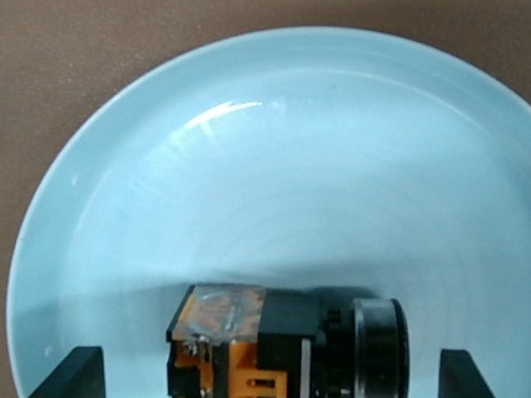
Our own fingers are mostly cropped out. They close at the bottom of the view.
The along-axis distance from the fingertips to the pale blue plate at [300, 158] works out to 1.1cm.
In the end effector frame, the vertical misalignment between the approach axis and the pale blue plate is 6.4cm up.
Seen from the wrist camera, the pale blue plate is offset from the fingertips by 0.8cm to the right.
